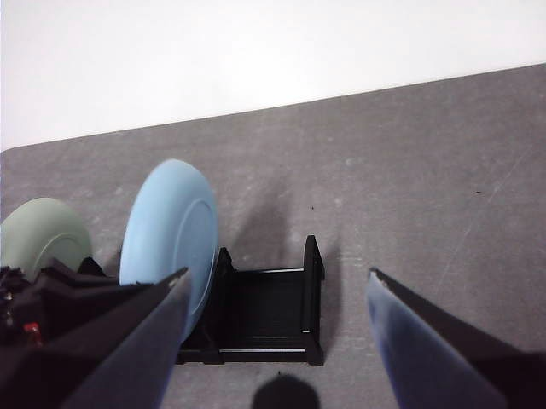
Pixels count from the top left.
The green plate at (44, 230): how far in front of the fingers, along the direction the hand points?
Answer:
26.7 centimeters
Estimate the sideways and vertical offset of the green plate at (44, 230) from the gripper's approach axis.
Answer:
Left 25.5 centimeters, down 10.8 centimeters
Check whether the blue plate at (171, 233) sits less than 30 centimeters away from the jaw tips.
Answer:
Yes
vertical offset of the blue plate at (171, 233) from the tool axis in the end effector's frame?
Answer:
Down 6.2 centimeters
